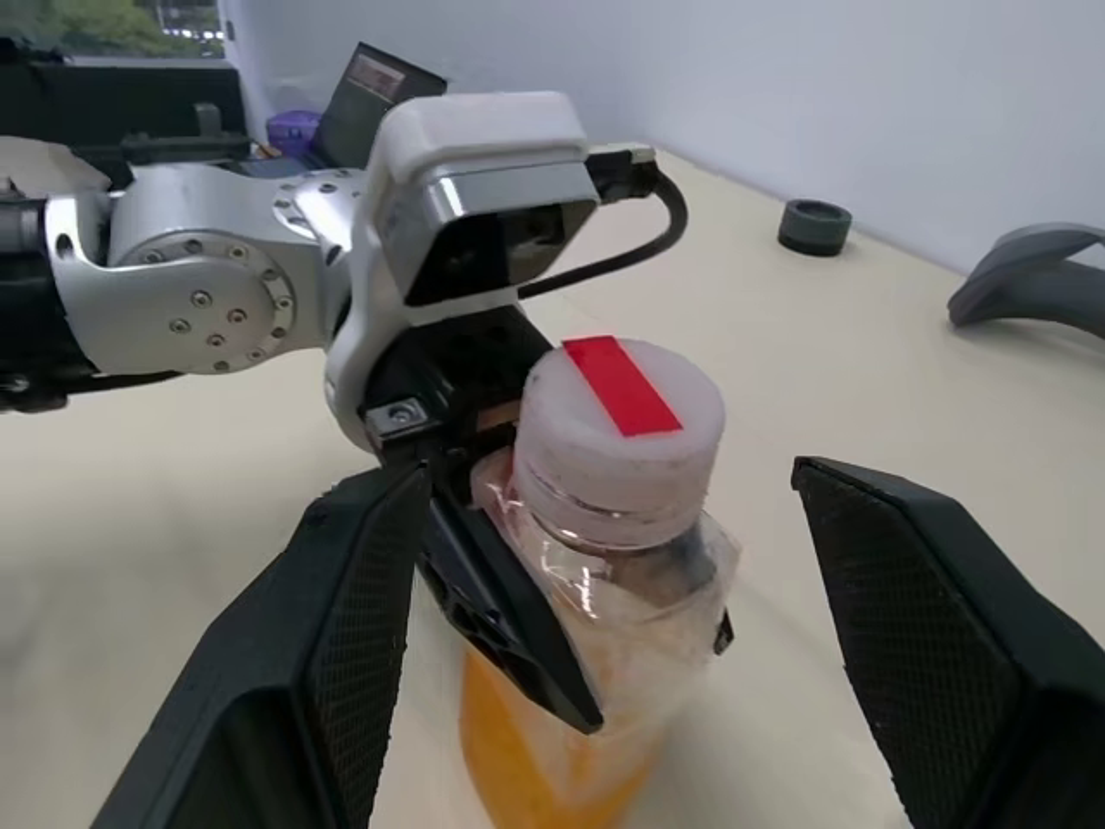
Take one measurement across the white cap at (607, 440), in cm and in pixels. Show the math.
Real size ≈ 3.9 cm
Opposite edges: (519, 418), (712, 466)
Size in the image = √((712 − 519)² + (466 − 418)²) = 199 px
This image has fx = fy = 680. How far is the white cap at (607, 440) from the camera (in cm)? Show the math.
Depth = focal length × real size / size in the image = 680 × 3.9 / 199 = 13.3 cm
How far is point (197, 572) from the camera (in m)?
0.295
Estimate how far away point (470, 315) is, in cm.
19.1
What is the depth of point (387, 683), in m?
0.080
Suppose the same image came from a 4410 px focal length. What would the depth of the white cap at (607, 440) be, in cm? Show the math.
Depth = focal length × real size / size in the image = 4410 × 3.9 / 199 = 86.4 cm
